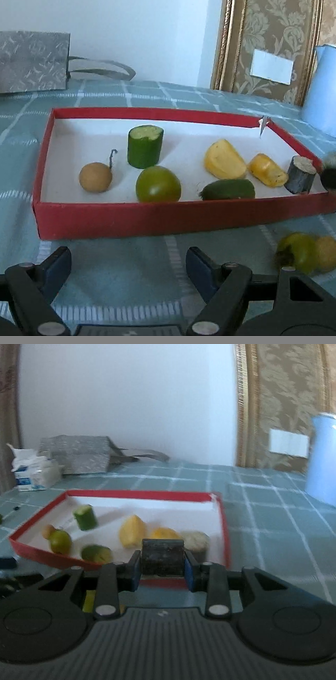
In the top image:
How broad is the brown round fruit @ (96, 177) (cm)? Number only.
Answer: 2.8
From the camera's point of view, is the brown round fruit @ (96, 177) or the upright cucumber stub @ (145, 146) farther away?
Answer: upright cucumber stub
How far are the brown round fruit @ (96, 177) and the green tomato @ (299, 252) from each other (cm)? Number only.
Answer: 16.4
